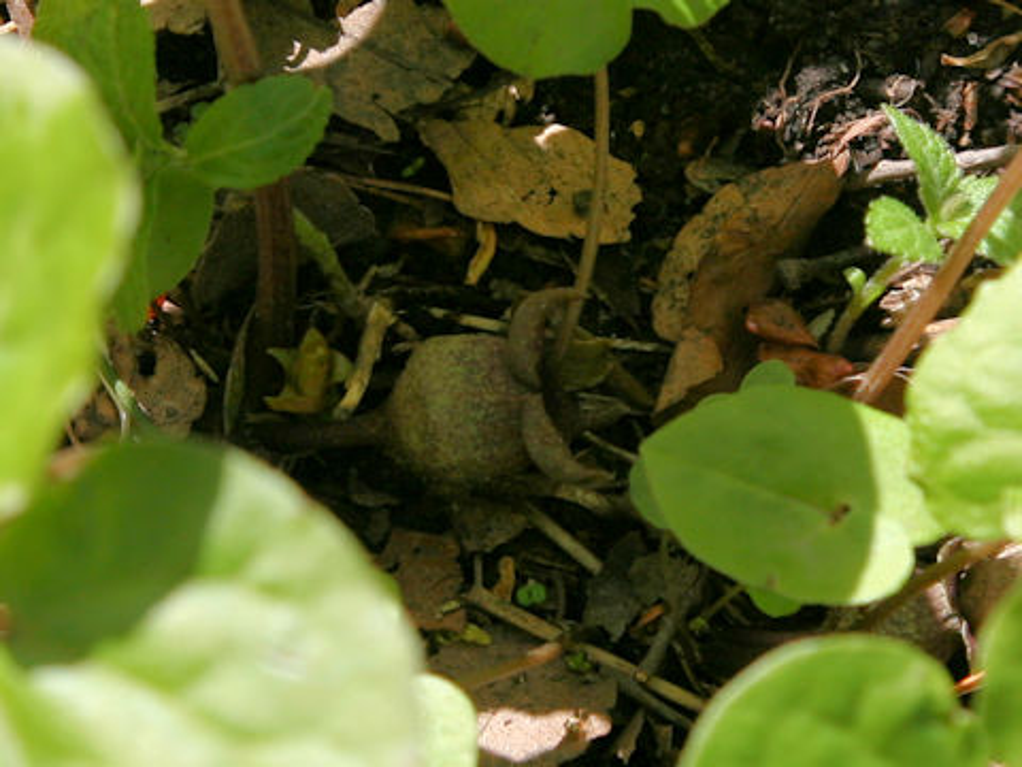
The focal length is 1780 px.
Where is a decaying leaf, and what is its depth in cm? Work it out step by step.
Position in the image: (737, 256)
Edges: (661, 399), (808, 162)
Span in pixels = √((808 − 661)² + (399 − 162)²) = 279 px
True span ≈ 3.4 cm
Depth = focal length × true span ÷ span in pixels = 1780 × 3.4 ÷ 279 = 21.7 cm
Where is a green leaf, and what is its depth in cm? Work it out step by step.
Position in the image: (790, 493)
Edges: (641, 450), (935, 535)
Span in pixels = √((935 − 641)² + (535 − 450)²) = 306 px
True span ≈ 2.7 cm
Depth = focal length × true span ÷ span in pixels = 1780 × 2.7 ÷ 306 = 15.7 cm
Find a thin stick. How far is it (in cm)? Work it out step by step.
Position in the image: (595, 209)
Edges: (558, 358), (605, 67)
Span in pixels = √((605 − 558)² + (358 − 67)²) = 295 px
True span ≈ 3.3 cm
Depth = focal length × true span ÷ span in pixels = 1780 × 3.3 ÷ 295 = 19.9 cm
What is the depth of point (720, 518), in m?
0.156
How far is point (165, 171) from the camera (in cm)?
17.6
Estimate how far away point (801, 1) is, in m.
0.219
